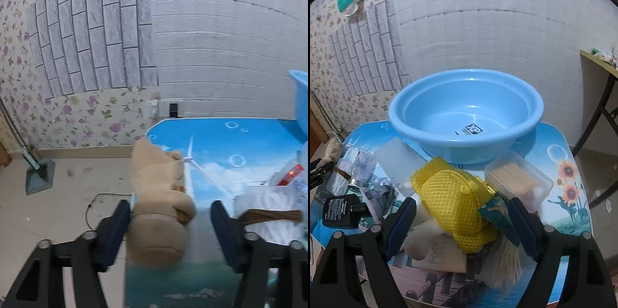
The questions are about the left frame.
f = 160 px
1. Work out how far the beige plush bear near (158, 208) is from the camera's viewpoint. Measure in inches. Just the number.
4.1
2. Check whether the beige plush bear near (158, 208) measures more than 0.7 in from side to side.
yes
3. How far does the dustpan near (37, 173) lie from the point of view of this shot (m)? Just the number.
0.843
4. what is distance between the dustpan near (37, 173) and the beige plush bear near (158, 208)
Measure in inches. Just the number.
45.4
